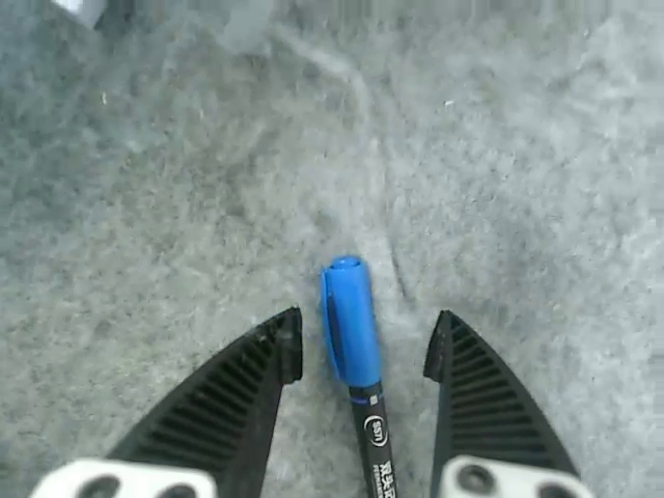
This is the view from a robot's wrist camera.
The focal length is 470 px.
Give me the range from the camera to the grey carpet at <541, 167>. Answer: Roughly 16.7 cm
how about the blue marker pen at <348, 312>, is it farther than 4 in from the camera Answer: Yes
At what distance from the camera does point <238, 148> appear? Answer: Roughly 14.8 cm
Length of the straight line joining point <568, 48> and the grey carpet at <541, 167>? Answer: Roughly 4.2 cm
